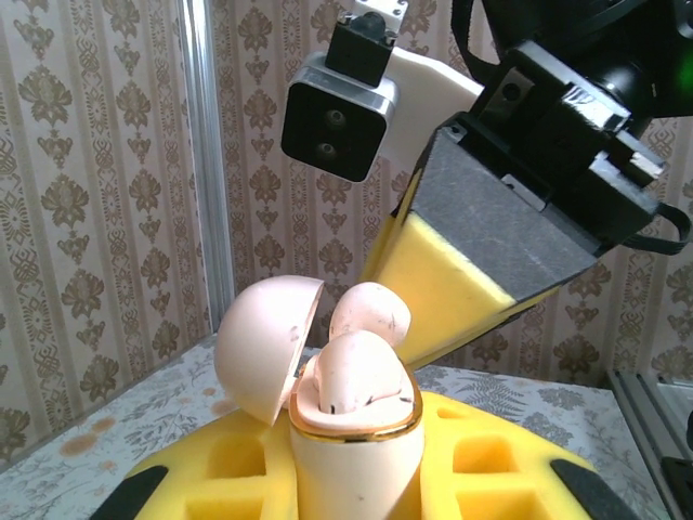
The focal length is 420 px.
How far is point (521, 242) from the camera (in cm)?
11.4
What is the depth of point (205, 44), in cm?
76.1
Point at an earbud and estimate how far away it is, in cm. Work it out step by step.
Location: (360, 373)
Endpoints: (316, 385), (394, 354)
Apparent size = √((394 - 316)² + (385 - 354)²) = 84 px
Physical size ≈ 1.5 cm
Depth = focal length × physical size / apparent size = 420 × 1.5 / 84 = 7.5 cm
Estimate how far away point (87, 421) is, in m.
0.575
